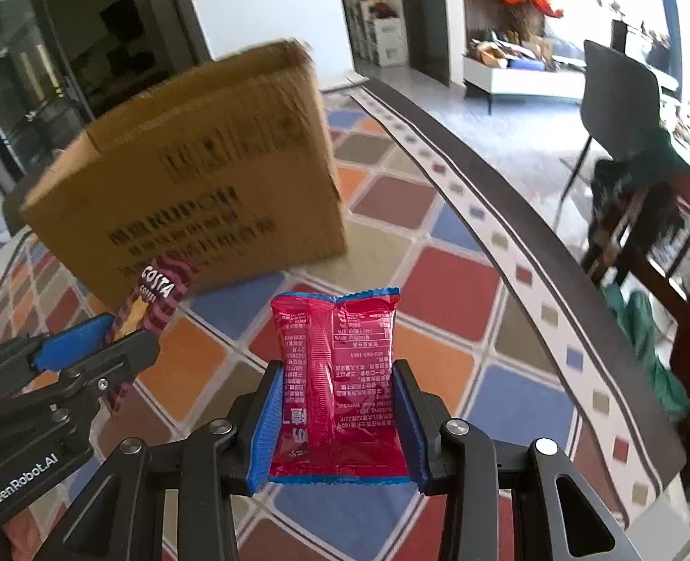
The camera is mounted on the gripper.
the spot at pixel (492, 352) compared to the spot at pixel (381, 480), nearer: The spot at pixel (381, 480).
red snack pouch visible: Yes.
camera-to-spot at pixel (305, 73) distance: 13.1 cm.
